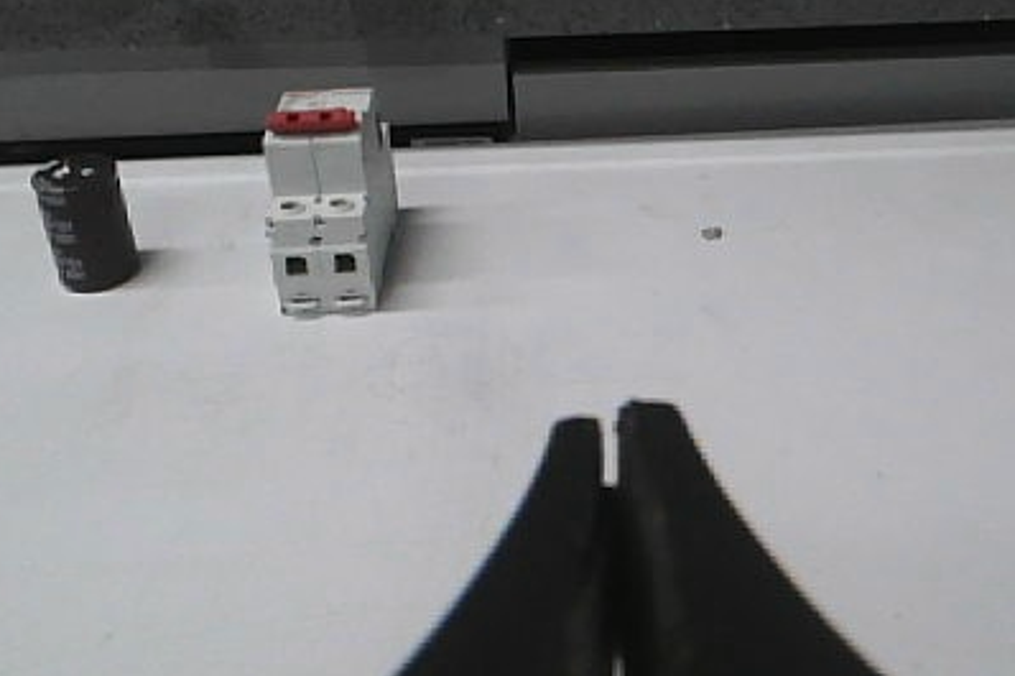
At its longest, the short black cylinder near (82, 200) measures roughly 0.053 metres.
